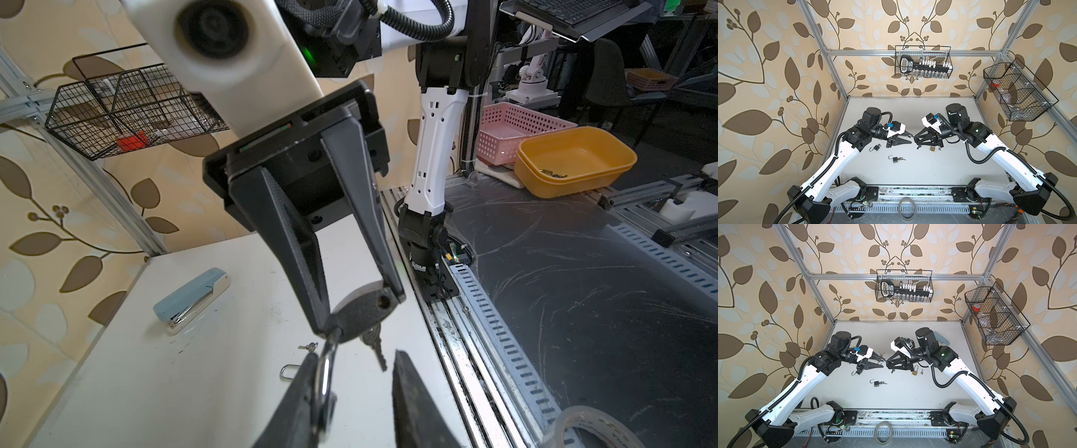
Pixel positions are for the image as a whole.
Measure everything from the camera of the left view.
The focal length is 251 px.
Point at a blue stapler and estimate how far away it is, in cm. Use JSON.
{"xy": [192, 299], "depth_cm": 54.5}
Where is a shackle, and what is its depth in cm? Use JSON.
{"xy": [325, 373], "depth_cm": 8.4}
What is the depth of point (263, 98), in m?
0.12
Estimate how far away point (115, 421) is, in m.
0.42
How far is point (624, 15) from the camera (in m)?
0.55
